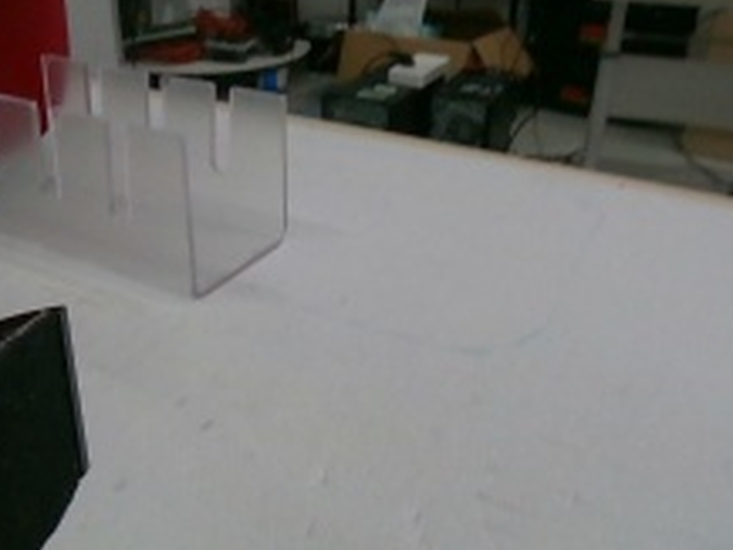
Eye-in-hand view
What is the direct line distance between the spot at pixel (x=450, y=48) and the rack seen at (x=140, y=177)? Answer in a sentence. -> The rack seen at (x=140, y=177) lies at a distance from the spot at pixel (x=450, y=48) of about 2.43 meters.
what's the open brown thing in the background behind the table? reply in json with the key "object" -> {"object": "cardboard box"}
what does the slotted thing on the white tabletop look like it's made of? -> clear plastic, probably acrylic
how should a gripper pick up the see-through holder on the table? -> grip one of its thin upright walls gently so it doesn't crack or get scratched.
